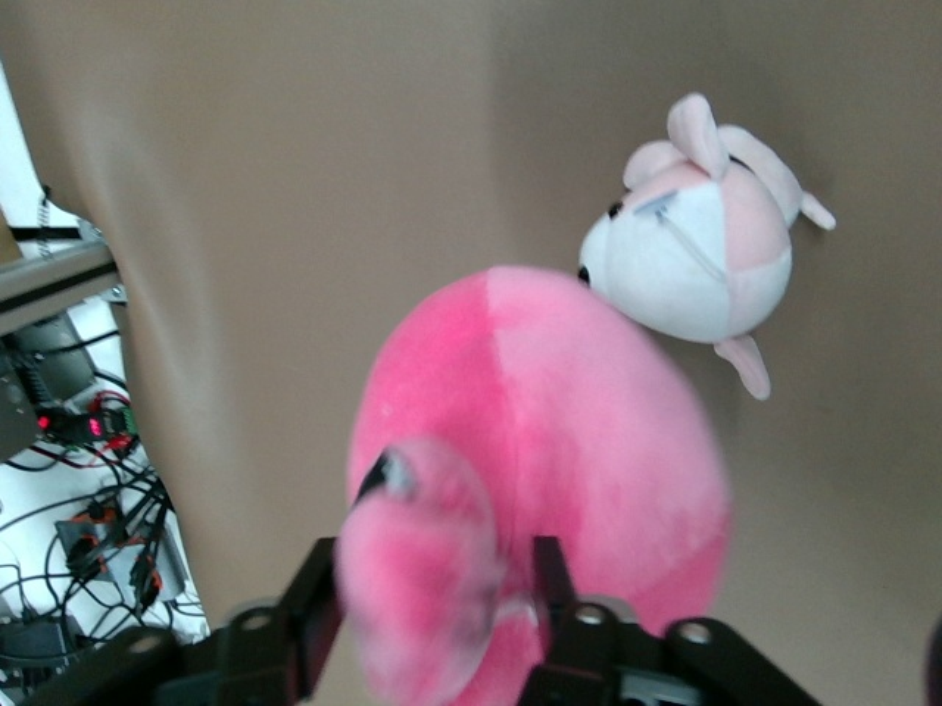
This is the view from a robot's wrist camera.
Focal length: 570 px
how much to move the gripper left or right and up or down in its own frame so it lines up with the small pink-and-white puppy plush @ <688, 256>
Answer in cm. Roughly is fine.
Shift 12 centimeters right and 9 centimeters up.
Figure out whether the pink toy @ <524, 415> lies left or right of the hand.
The answer is right.
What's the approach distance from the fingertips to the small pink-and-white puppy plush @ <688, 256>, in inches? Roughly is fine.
Roughly 5 inches.
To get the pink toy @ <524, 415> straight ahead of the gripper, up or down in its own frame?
It's up.
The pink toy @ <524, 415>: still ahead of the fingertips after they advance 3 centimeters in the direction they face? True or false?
False.
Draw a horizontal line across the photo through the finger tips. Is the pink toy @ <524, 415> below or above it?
The pink toy @ <524, 415> appears above the finger tips in the photo.
